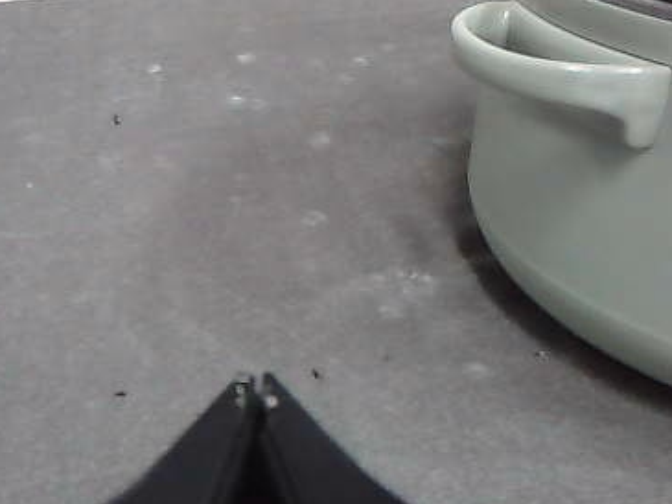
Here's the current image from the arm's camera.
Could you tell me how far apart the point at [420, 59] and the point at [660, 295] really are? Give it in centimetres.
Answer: 34.2 cm
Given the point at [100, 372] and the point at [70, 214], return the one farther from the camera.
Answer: the point at [70, 214]
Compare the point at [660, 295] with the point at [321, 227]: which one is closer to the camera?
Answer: the point at [660, 295]
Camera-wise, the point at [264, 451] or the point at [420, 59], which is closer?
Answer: the point at [264, 451]
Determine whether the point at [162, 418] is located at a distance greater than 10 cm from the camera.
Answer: yes
